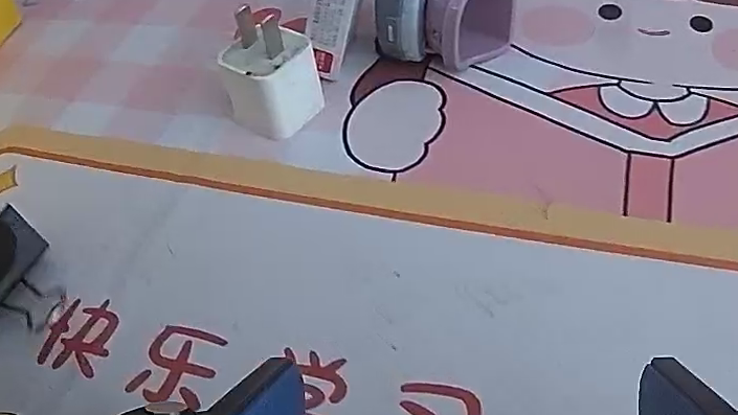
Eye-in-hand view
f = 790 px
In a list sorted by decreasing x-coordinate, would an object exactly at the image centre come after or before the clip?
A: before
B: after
A

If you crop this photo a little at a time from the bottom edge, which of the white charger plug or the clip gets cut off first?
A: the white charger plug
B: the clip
B

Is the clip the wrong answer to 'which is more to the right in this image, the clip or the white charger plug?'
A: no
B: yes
B

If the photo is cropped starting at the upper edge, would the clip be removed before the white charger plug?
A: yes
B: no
B

